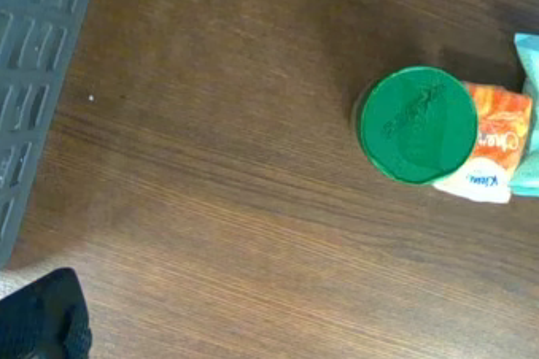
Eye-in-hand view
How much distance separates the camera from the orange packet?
Approximately 34.0 centimetres.
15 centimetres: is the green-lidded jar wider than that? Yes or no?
No.
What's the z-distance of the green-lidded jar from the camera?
Approximately 28.5 centimetres.
